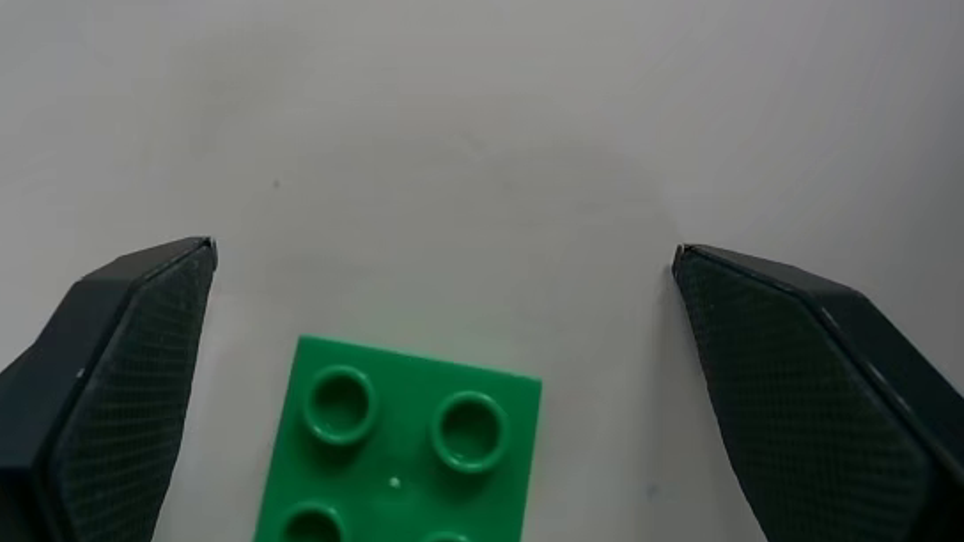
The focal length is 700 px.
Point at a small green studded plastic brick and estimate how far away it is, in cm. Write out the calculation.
Location: (394, 509)
Endpoints: (270, 469), (523, 516)
Span in pixels = sqrt((523 - 270)^2 + (516 - 469)^2) = 257 px
Real span ≈ 3.0 cm
Depth = focal length * real span / span in pixels = 700 * 3.0 / 257 = 8.2 cm
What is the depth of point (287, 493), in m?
0.082
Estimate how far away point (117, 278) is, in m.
0.077
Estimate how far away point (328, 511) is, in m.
0.080
